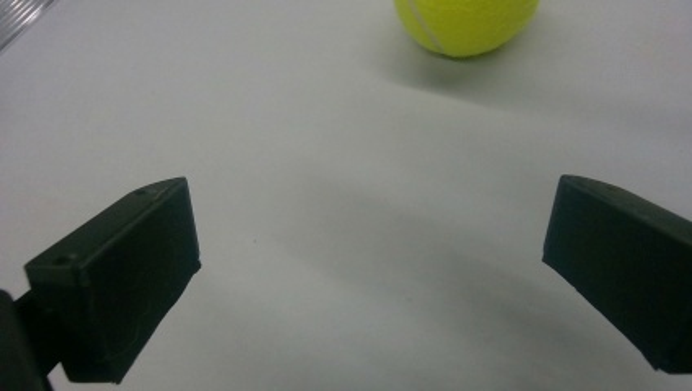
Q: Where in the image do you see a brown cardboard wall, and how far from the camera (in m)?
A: no brown cardboard wall visible
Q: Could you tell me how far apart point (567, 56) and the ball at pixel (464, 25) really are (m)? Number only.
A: 0.058
